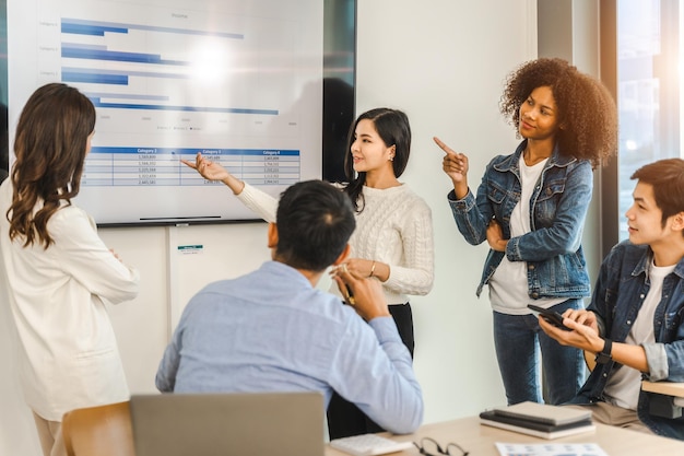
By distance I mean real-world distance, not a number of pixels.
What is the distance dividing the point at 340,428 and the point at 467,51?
6.71 ft

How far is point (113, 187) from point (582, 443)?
188 cm

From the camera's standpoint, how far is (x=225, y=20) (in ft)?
10.2

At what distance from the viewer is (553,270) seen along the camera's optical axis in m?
2.96

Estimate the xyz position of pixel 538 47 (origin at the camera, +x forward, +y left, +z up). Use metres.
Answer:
(4.11, -0.99, 0.91)

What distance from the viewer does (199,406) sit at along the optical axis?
4.45 ft

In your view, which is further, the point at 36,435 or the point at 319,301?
the point at 36,435

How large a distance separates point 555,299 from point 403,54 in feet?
4.47

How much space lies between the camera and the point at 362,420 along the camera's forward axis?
260 cm

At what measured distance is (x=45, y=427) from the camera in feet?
7.97

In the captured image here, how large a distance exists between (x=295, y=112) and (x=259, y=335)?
187 centimetres

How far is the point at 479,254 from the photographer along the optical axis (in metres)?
3.99

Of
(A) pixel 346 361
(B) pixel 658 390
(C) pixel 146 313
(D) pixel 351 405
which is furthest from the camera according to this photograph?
(C) pixel 146 313

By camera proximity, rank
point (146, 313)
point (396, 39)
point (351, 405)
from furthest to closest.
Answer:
point (396, 39) → point (146, 313) → point (351, 405)

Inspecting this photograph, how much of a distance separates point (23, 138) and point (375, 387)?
1.31 metres

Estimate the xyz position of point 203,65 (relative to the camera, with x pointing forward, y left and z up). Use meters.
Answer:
(3.08, 0.52, 0.62)

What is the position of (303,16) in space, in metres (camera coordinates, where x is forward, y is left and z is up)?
(3.30, 0.16, 0.85)

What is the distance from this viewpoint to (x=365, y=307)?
1.86 meters

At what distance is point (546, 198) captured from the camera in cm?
297

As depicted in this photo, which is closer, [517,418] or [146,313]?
[517,418]

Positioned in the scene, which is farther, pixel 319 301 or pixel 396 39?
pixel 396 39

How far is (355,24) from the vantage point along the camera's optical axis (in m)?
3.38

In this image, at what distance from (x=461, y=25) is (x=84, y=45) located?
1.82 meters
